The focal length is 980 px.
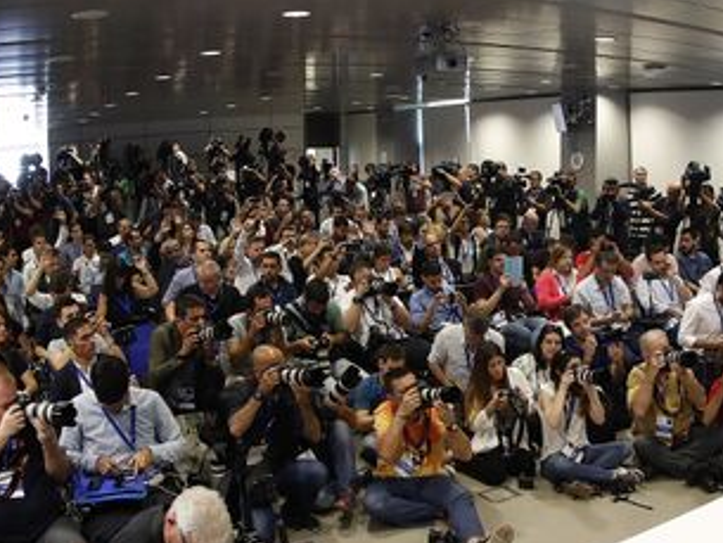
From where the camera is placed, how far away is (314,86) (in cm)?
1344

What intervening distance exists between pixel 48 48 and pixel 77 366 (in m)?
3.30

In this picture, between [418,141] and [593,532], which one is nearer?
[593,532]

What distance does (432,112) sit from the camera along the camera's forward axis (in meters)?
22.0

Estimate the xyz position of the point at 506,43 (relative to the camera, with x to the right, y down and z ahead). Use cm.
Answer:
(128, -200, 862)

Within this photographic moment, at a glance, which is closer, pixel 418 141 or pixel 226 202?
pixel 226 202

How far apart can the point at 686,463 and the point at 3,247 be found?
6.60m

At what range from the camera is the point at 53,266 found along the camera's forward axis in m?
9.01

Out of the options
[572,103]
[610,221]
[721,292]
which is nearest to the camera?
[721,292]

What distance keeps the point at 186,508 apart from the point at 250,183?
41.8 ft

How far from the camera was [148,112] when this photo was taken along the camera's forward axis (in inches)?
688

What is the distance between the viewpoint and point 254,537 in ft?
17.4

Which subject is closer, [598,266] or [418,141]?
[598,266]

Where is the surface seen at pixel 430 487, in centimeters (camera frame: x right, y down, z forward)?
(40, 125, 564)

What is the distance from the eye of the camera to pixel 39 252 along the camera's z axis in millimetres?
9152

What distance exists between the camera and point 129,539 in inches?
138

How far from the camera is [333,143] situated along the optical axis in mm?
21537

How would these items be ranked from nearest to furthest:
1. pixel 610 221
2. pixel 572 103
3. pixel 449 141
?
pixel 610 221
pixel 572 103
pixel 449 141

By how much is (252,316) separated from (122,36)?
7.57 feet

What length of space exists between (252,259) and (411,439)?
4.99 m

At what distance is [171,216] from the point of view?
1132 cm

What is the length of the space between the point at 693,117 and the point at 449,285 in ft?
27.4

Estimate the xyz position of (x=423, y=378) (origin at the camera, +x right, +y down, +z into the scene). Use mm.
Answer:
(459, 782, 7192)
